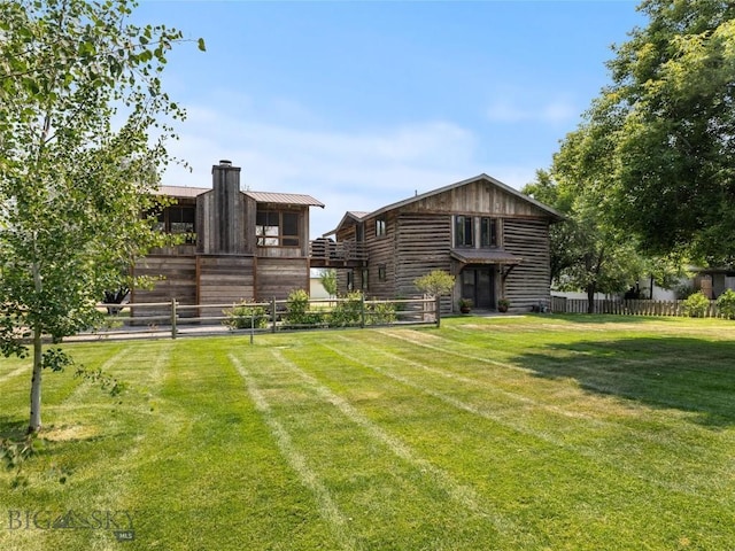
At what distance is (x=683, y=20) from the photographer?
12.5 m

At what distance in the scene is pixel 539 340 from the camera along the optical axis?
13.3 metres

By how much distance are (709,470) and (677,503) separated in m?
0.92

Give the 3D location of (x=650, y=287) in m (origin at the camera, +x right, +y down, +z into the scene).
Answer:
(21.87, 0.93, 35.47)

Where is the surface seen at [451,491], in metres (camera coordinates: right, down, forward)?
(0.70, 1.80, 3.82)

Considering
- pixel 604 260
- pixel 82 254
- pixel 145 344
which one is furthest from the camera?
pixel 604 260

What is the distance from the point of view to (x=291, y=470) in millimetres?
4254

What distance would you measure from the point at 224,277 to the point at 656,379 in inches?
688

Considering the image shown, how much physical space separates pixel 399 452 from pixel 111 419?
372cm

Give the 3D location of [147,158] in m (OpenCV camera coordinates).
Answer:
(-2.44, -1.29, 5.09)

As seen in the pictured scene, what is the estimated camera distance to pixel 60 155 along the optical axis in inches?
187

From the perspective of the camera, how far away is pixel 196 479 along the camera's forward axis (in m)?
4.08

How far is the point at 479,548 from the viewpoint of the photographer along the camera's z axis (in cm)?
308

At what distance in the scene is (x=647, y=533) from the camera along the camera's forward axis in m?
3.22

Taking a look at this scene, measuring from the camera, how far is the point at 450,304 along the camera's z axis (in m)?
24.3

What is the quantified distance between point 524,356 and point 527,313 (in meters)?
15.6

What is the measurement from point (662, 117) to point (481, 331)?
7886 mm

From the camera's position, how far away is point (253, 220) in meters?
21.5

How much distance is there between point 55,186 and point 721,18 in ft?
49.3

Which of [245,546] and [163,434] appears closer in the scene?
[245,546]

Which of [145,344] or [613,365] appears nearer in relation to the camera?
[613,365]

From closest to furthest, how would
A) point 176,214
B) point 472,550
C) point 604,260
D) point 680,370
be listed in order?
point 472,550
point 680,370
point 176,214
point 604,260

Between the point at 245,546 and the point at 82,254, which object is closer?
the point at 245,546
